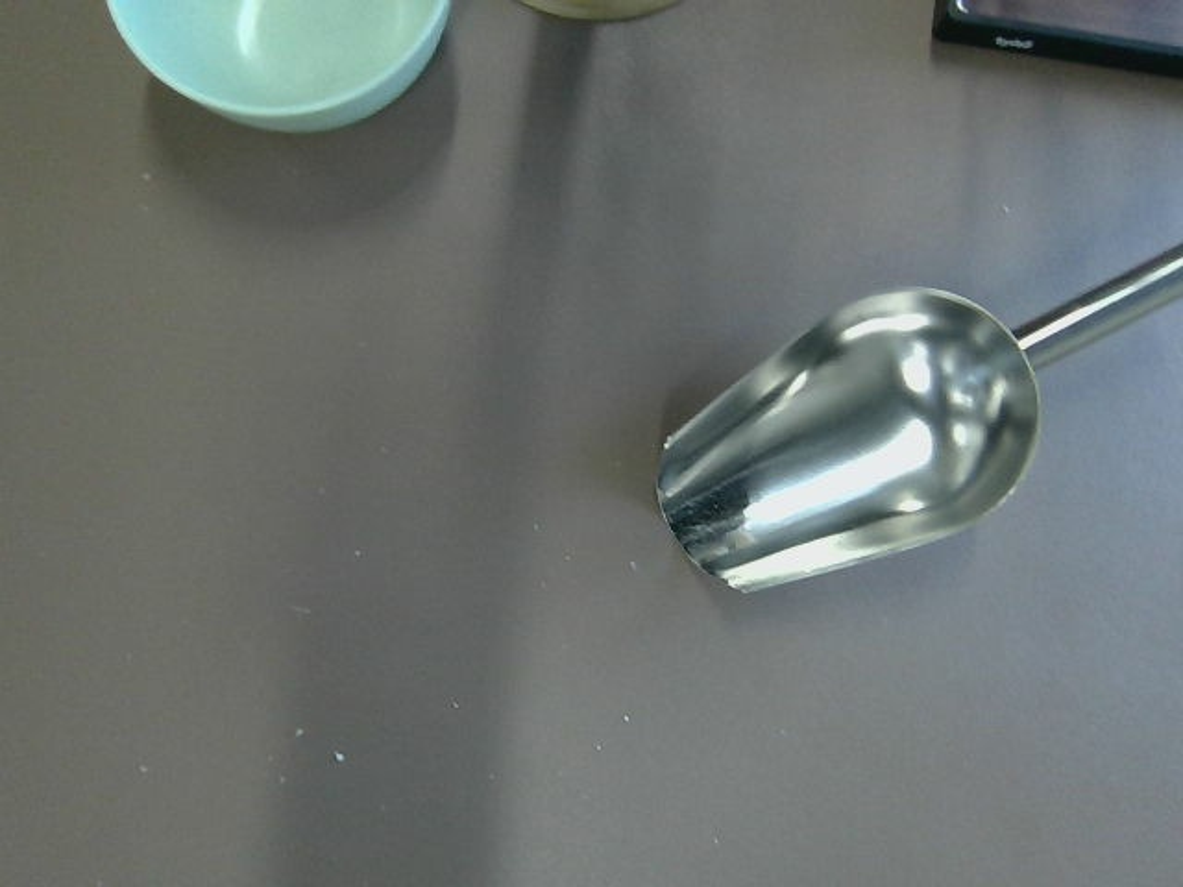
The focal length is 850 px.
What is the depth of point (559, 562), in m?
0.360
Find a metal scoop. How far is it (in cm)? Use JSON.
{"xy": [884, 429], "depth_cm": 34.4}
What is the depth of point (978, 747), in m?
0.356
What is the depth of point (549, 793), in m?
0.352
